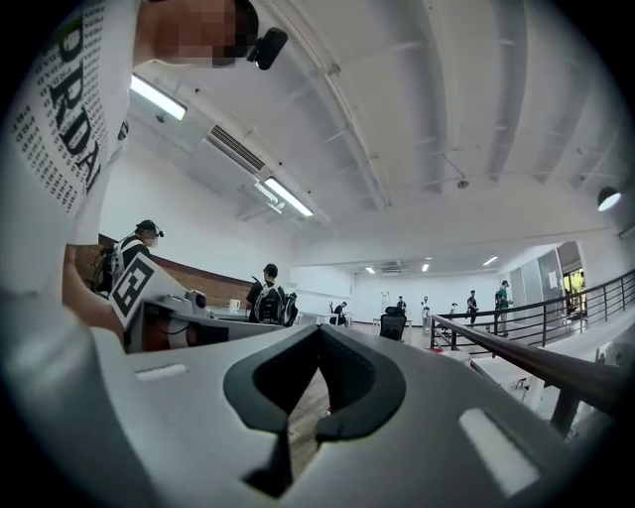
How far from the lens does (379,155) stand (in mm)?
1944

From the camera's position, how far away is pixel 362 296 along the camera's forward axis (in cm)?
566.0

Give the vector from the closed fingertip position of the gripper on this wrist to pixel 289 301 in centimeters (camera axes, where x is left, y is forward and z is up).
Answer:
(51.7, 238.9, -79.4)

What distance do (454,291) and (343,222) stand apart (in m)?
4.676

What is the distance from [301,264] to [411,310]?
435.8 centimetres

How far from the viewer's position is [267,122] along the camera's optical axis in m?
1.559

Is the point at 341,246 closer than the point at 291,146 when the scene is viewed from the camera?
No

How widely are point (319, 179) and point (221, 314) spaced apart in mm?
2815

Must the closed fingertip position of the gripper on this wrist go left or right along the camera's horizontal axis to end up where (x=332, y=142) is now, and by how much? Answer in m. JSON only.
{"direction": "right", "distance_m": 0.206}

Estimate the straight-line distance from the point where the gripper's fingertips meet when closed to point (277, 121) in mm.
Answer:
2381

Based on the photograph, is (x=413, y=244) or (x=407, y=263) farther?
(x=407, y=263)

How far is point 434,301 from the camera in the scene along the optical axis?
4437mm

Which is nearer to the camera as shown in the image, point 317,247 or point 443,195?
point 443,195

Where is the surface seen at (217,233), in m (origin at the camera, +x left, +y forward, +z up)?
(2.028, 2.623, 0.381)

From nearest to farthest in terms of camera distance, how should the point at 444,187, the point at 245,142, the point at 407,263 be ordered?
1. the point at 245,142
2. the point at 444,187
3. the point at 407,263

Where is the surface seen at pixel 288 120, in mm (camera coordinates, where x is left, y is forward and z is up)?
(409, 1556, 1745)

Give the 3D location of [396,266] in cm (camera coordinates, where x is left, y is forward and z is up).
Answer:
(-280.2, 503.0, -49.9)

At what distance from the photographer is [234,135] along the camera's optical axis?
1608 millimetres

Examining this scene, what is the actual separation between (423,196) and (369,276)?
12.303ft

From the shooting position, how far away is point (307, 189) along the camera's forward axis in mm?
2809

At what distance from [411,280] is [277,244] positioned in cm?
493.5

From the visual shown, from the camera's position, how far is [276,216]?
3.421 m

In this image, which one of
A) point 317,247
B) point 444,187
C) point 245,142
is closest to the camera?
point 245,142

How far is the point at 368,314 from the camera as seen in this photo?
5499 millimetres

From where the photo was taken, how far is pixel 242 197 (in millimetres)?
2888

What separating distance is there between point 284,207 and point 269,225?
0.747 meters

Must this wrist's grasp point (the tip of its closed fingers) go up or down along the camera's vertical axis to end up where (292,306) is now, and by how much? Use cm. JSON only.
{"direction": "down", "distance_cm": 86.8}
